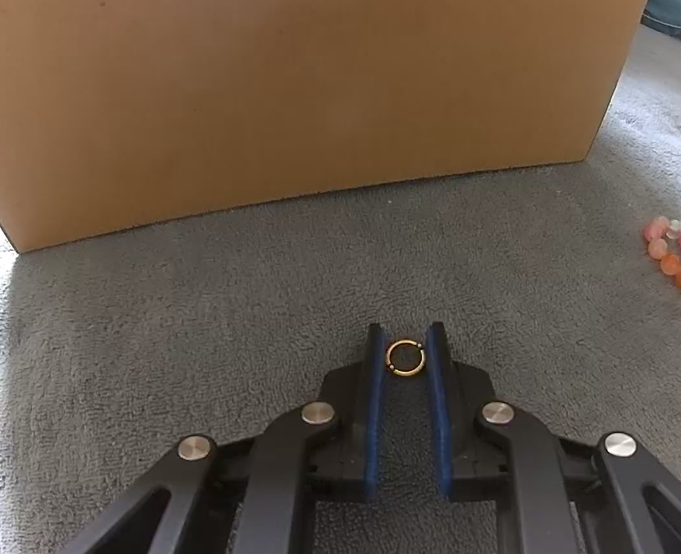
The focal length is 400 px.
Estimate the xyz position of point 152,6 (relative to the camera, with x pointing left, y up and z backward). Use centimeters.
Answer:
(5.7, 7.3, -8.4)

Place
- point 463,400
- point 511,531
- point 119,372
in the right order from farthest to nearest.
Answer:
1. point 119,372
2. point 463,400
3. point 511,531

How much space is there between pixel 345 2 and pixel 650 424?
0.163 m

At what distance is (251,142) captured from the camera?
0.434ft

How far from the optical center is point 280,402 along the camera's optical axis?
108 mm

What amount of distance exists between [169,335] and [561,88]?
0.181 meters

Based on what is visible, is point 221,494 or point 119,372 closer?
point 221,494

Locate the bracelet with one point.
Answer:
[674, 264]

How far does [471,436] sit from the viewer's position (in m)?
0.078

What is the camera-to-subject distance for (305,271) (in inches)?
5.44

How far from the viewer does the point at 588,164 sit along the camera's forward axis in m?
0.176

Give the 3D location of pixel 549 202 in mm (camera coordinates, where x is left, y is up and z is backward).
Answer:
(-93, 33, -159)

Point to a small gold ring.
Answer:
[404, 359]

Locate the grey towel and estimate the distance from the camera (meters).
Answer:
[141,325], 0.123 meters

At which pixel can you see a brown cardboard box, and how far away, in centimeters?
(283, 66), 11.1 centimeters

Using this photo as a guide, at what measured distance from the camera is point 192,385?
0.110 m

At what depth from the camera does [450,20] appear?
107mm

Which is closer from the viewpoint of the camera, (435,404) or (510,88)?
(435,404)

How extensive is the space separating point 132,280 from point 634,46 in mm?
558

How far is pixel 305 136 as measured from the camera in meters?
0.136

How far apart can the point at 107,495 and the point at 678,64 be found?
62.2cm
